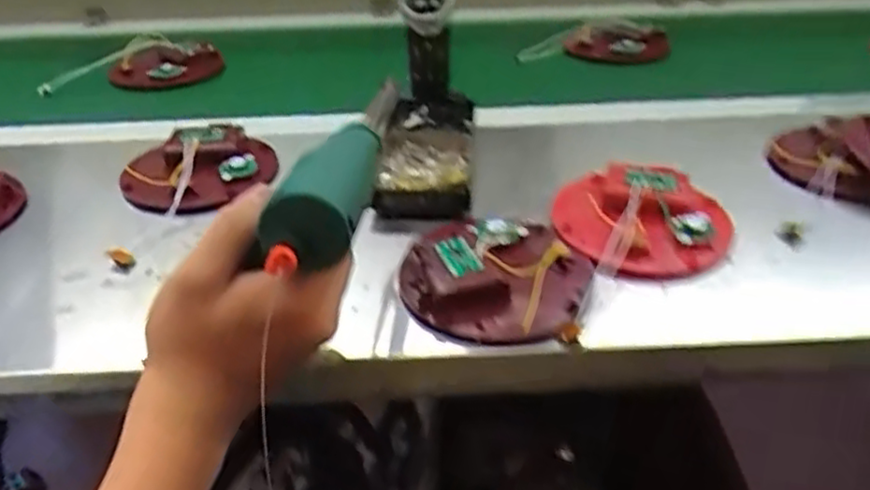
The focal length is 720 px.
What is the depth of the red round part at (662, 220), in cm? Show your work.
Edges: (550, 213), (734, 229)
Physical size ≈ 12.7 cm
Size in the image = √((734 - 550)² + (229 - 213)²) = 185 px
Distance = focal length × physical size / size in the image = 720 × 12.7 / 185 = 49.4 cm
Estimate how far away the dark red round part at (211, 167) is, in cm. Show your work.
Edges: (118, 181), (278, 160)
Physical size ≈ 12.9 cm
Size in the image = √((278 - 118)² + (181 - 160)²) = 161 px
Distance = focal length × physical size / size in the image = 720 × 12.9 / 161 = 57.7 cm
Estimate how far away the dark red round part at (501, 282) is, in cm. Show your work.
Edges: (397, 282), (592, 282)
Physical size ≈ 12.4 cm
Size in the image = 592 - 397 = 195 px
Distance = focal length × physical size / size in the image = 720 × 12.4 / 195 = 45.8 cm
